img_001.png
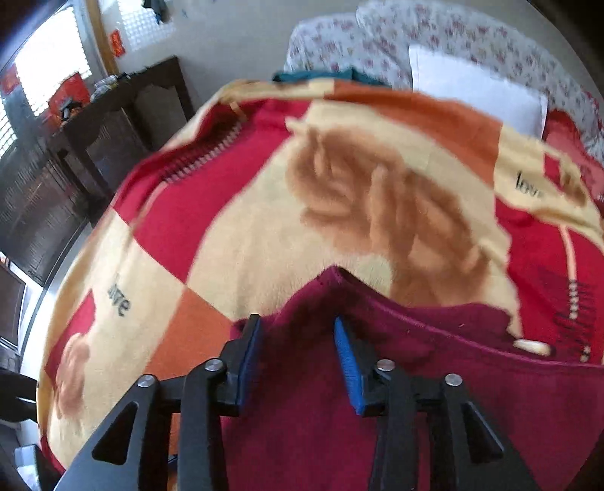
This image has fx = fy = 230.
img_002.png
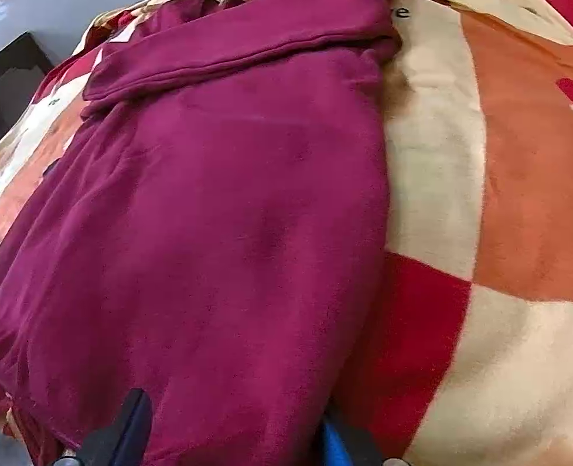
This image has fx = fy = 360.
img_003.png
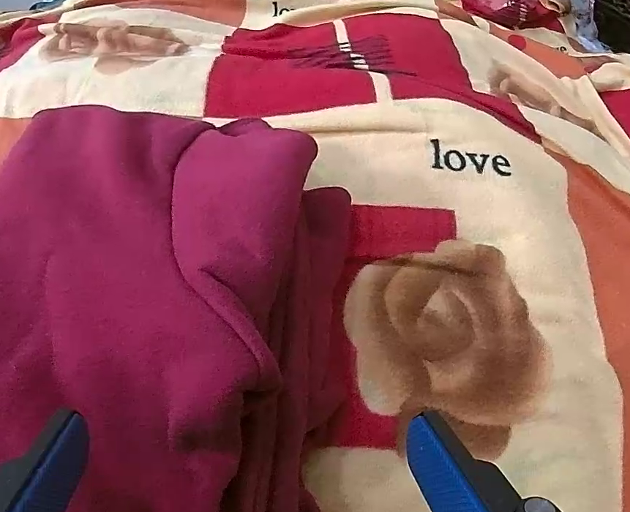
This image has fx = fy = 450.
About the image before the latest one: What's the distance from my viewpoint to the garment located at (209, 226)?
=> Roughly 0.193 m.
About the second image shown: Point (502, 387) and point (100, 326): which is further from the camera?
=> Point (100, 326) is farther.
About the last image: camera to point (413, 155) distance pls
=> Around 0.290 m.
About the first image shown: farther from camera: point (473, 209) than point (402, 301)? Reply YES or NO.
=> YES
